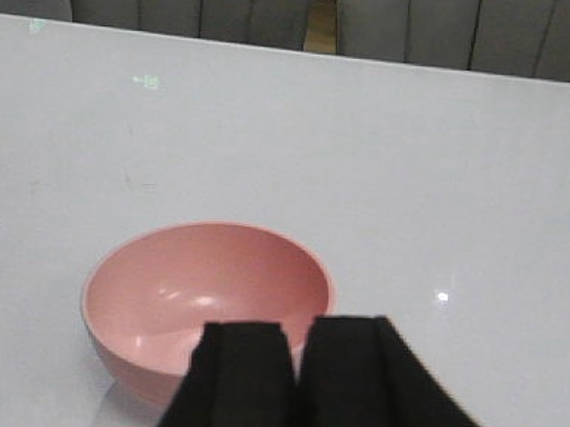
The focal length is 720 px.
Quick one: depth of point 327,407 in millimeters?
The depth is 87 mm.
how far point 327,407 from point 479,337
Give it in millimeters.
It's about 393 mm.
Which has the larger depth value, point 377,249 or point 173,22?
Point 173,22 is further.
Find which of point 398,2 and point 479,337 lies farther from the camera.
point 398,2
closest to cam between point 324,379 and point 33,118?
Point 324,379 is the nearer one.
Now find how far point 377,249 is from point 33,118. Give it in millimeters.
About 376 mm.
